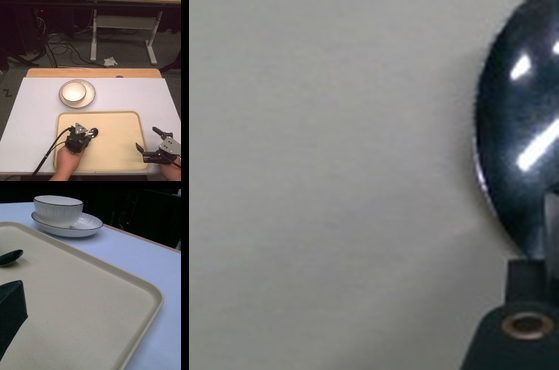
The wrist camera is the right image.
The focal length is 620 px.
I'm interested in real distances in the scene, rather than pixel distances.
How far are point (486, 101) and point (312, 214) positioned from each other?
0.133 ft

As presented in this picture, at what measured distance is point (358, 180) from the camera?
0.124 m

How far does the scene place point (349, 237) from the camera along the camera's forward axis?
11.9 centimetres

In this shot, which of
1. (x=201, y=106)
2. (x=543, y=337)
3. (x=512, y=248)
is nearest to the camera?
(x=543, y=337)

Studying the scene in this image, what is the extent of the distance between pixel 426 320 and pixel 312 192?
0.033 metres

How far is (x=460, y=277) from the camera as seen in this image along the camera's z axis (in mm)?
114

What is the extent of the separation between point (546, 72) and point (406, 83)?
0.131ft

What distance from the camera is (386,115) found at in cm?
13.0

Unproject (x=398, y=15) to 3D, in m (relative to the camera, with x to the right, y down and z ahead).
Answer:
(0.006, -0.038, 0.141)

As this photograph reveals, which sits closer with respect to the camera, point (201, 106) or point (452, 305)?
point (452, 305)

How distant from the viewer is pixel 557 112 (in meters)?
0.098

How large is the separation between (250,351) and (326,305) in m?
0.014

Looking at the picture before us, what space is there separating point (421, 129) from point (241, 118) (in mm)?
35

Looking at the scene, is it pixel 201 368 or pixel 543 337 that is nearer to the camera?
pixel 543 337

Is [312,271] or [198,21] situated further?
[198,21]

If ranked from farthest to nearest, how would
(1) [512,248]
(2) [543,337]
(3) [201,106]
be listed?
(3) [201,106], (1) [512,248], (2) [543,337]

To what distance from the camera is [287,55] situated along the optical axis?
138 millimetres

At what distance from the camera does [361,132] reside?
12.9cm

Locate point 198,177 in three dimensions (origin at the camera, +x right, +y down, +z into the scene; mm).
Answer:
(-31, -1, 127)

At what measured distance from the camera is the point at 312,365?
10.9 centimetres

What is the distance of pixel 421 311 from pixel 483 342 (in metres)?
0.045

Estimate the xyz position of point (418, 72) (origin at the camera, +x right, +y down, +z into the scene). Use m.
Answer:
(0.010, -0.024, 0.134)

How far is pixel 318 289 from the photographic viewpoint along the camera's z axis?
0.115 metres
